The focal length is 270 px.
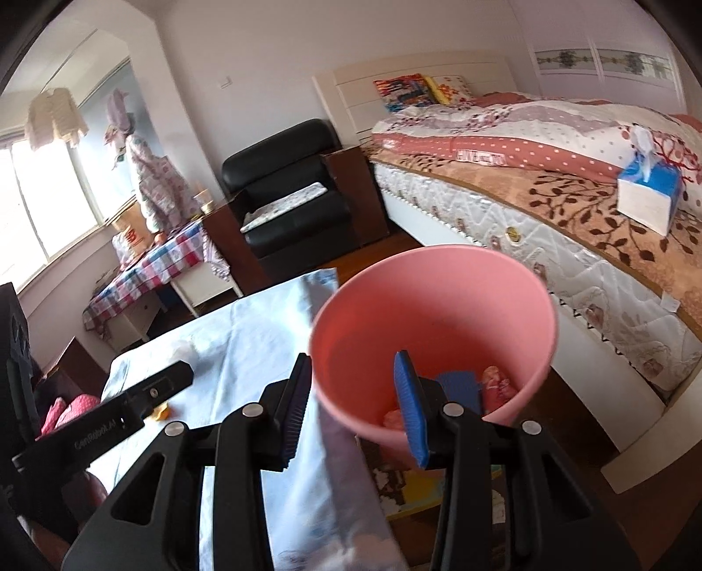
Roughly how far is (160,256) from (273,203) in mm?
759

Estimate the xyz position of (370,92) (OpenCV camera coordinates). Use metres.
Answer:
(0.126, -1.397, 1.551)

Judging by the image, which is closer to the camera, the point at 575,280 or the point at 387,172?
the point at 575,280

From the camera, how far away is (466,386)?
0.313 m

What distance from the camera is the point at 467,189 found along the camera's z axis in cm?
62.5

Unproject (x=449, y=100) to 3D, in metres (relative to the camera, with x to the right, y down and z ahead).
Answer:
(0.700, -1.370, 1.516)

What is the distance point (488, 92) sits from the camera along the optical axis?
63.52 inches

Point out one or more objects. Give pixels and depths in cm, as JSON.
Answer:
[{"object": "pink bin", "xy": [439, 281], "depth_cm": 31.9}, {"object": "blue sponge", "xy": [459, 387], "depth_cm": 31.5}]

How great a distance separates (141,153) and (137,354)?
63.95 inches

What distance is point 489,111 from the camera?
66.5 centimetres

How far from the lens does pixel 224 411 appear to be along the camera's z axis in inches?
10.20

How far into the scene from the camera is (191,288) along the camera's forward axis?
148.8cm

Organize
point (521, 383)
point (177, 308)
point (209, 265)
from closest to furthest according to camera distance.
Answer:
point (521, 383), point (209, 265), point (177, 308)

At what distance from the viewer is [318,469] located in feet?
0.548

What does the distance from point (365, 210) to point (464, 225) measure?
30.65 inches

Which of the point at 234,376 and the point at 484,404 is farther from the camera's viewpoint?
the point at 234,376

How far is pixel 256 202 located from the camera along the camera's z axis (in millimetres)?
1645

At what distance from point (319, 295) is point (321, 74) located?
189.9cm
